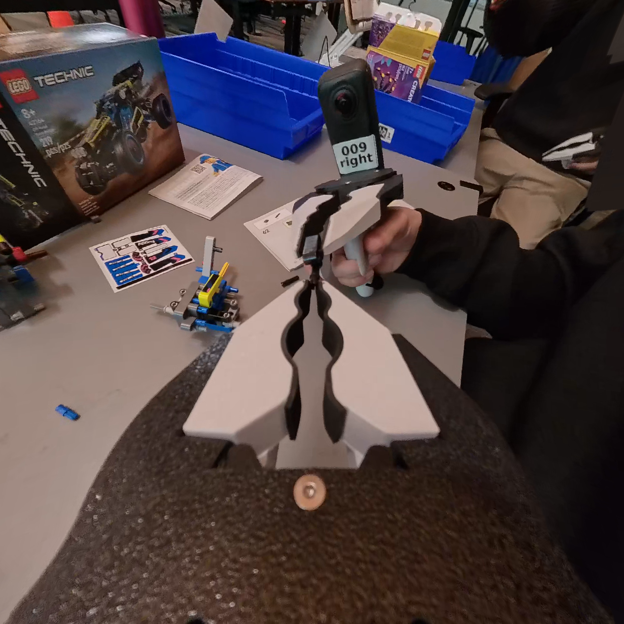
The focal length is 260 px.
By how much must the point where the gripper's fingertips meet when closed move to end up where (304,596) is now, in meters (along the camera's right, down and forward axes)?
(-0.001, 0.056, -0.114)

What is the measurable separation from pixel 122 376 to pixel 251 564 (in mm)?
231

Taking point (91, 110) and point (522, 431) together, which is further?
point (91, 110)

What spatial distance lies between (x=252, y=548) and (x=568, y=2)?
1.080 m

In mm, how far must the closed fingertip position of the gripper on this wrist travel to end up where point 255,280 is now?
162

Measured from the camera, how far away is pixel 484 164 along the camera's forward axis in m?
0.804

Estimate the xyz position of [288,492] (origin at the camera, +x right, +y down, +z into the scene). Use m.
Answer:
(-0.004, 0.034, 0.050)

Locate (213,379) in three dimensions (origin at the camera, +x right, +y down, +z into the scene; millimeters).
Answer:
(-29, 20, 78)

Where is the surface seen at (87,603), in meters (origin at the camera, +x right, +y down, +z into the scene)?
(-0.032, 0.042, 0.038)

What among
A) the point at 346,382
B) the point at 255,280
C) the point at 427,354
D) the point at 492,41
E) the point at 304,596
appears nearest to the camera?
the point at 304,596

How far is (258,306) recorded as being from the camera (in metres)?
0.279

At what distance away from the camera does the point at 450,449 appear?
6.1 centimetres

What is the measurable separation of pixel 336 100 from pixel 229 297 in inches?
7.87

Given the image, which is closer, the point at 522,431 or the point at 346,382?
the point at 346,382

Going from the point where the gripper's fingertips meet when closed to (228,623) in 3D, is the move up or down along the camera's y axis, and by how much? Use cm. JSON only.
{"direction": "down", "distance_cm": 5.8}

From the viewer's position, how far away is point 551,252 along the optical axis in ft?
1.012

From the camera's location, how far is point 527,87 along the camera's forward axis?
2.362ft

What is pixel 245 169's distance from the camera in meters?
0.424

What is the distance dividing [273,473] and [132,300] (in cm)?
27.5

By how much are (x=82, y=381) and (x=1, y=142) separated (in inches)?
8.55

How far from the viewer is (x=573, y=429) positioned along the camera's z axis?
19.5 cm

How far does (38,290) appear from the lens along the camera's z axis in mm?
253

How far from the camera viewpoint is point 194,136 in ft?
1.580

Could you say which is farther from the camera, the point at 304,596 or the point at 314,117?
the point at 314,117

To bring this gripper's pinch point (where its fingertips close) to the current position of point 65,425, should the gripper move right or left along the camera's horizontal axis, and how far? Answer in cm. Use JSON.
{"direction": "left", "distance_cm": 18.1}

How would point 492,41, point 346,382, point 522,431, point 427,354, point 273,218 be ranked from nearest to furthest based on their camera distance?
point 346,382, point 522,431, point 427,354, point 273,218, point 492,41

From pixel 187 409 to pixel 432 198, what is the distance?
52.7cm
